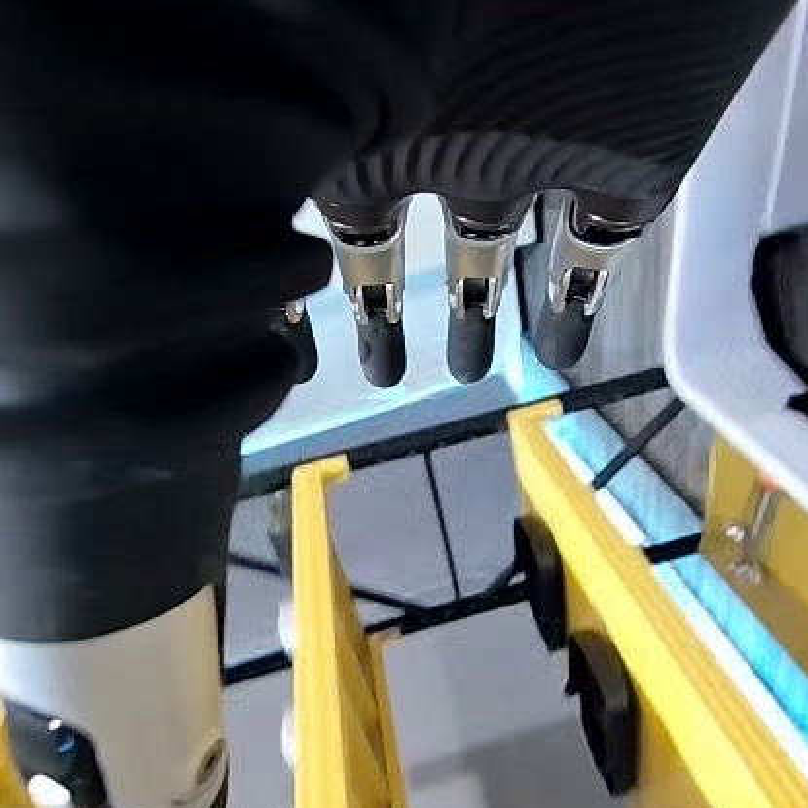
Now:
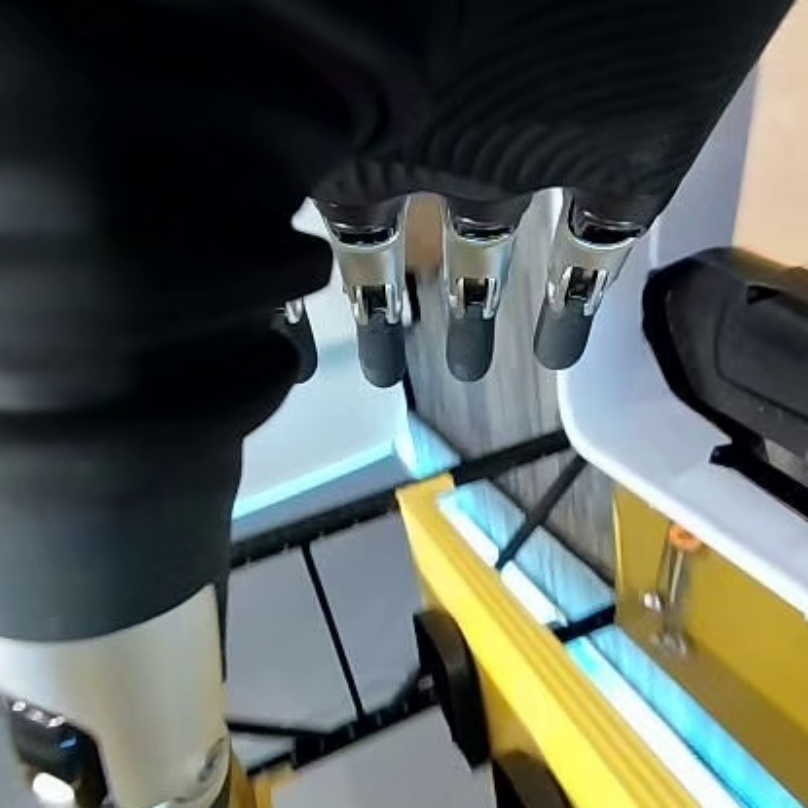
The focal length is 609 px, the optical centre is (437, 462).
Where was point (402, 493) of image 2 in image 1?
[512, 414]
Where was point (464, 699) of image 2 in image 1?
[550, 590]
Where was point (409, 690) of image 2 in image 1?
[501, 585]
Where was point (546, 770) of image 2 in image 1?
[611, 646]
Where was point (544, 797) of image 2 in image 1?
[606, 664]
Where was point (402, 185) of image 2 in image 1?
on the gripper
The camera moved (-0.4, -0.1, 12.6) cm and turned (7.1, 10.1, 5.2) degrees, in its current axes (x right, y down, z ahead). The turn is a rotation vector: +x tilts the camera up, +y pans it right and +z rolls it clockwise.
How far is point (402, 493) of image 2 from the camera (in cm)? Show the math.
Same point in image 1: (512, 414)
Lens distortion: small
Corrected for the turn = (512, 414) rotated by (-7.1, -10.1, -5.2) degrees = (403, 488)
Shift in y = 488 - 493 = -5 px, too small to triangulate
Depth: about 81.6 cm
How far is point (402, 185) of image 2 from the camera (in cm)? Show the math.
Same point in image 1: it moves with the camera, so can't triangulate
Depth: about 8.0 cm
